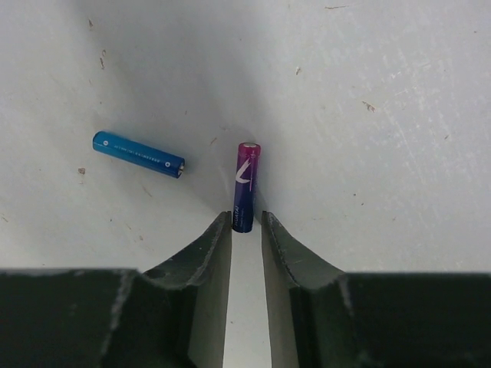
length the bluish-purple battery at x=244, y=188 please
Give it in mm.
45
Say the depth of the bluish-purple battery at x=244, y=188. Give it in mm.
139
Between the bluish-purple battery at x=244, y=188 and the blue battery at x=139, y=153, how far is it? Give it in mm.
52
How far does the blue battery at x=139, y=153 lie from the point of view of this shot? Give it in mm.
140
